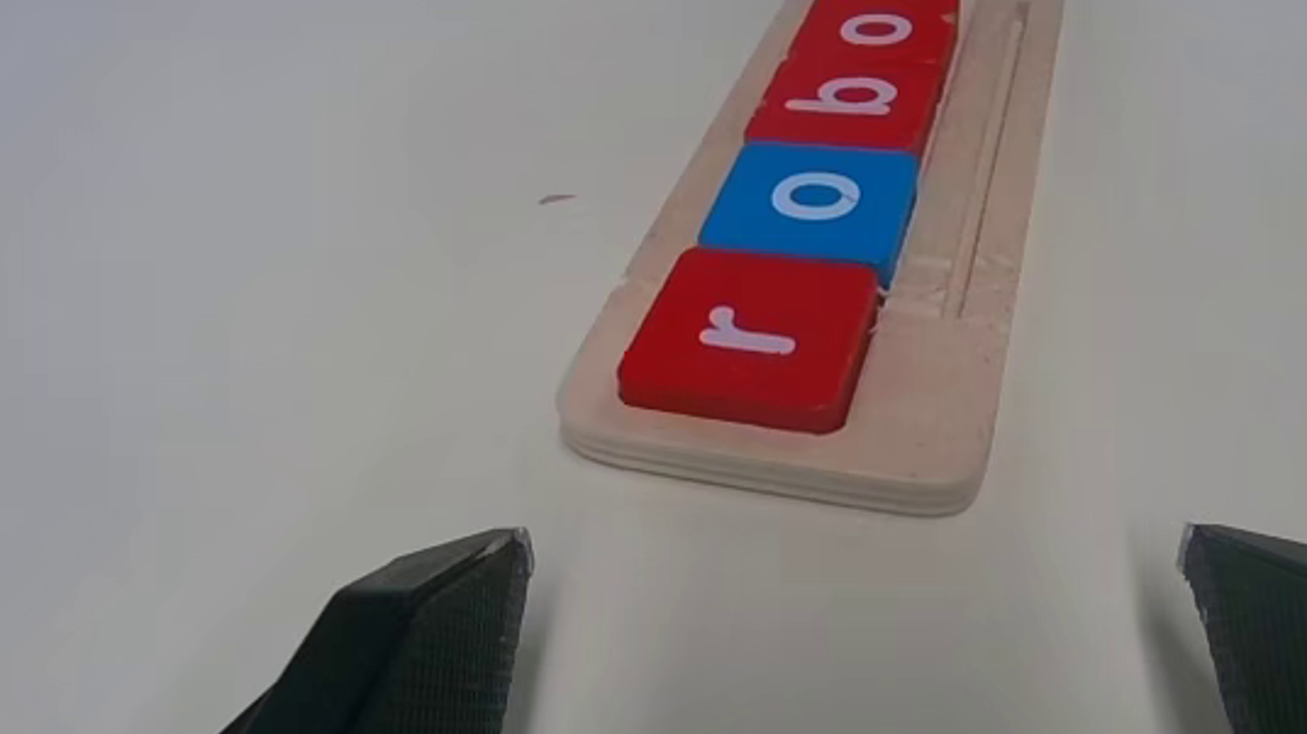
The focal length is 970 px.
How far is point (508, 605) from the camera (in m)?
0.10
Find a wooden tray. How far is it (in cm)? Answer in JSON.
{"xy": [908, 454], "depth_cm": 12.5}
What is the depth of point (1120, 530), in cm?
12.2
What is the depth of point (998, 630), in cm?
11.5
